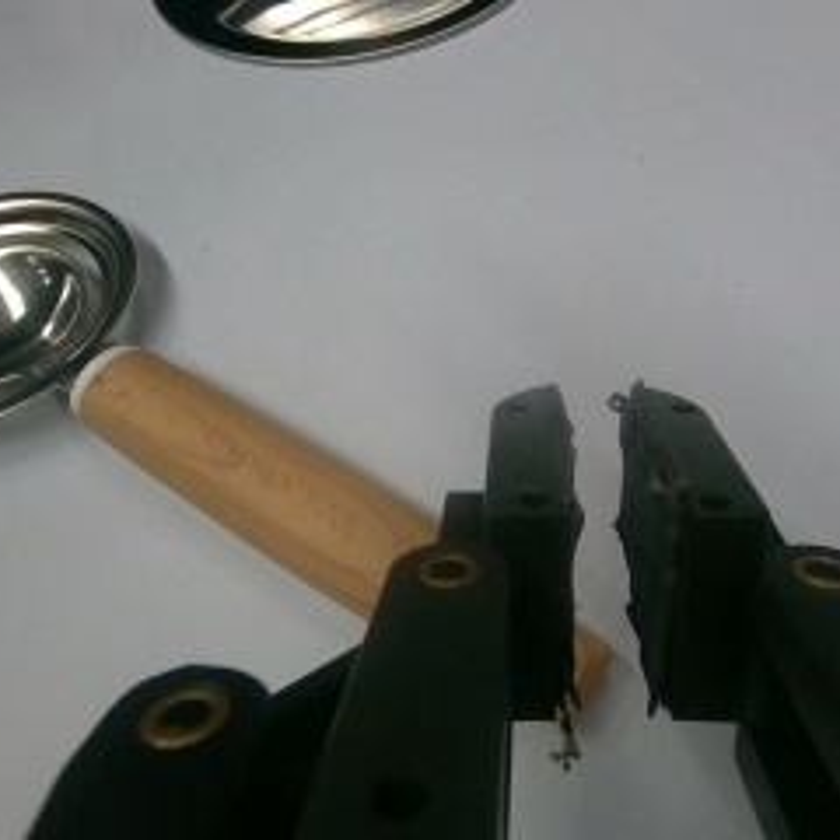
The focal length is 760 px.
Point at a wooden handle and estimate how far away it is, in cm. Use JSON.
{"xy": [302, 509], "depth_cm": 14.4}
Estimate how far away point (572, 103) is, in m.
0.223
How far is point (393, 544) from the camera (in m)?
0.140
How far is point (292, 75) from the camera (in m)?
0.240
